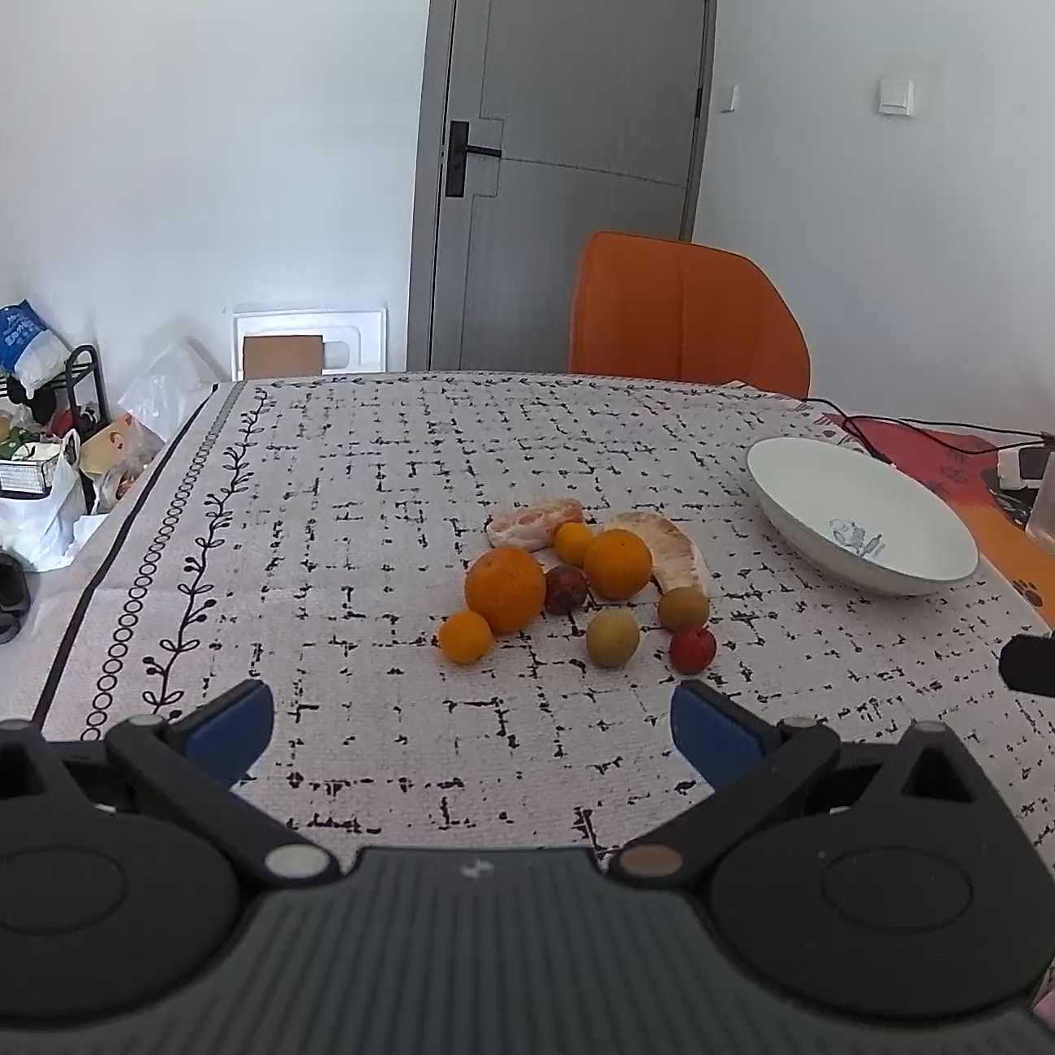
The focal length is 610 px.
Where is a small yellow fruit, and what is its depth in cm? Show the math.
Pixel: (465, 639)
Edges: (441, 649), (489, 626)
Apparent size = sqrt((489 - 441)**2 + (649 - 626)**2) = 53 px
Real size ~ 2.5 cm
Depth = focal length * real size / apparent size = 610 * 2.5 / 53 = 28.8 cm
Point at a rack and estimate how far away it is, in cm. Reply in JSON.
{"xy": [82, 368], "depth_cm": 150.0}
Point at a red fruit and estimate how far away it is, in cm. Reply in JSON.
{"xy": [691, 646], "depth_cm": 28.0}
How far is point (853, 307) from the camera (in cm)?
107.9
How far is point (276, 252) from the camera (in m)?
1.55
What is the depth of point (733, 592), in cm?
34.3
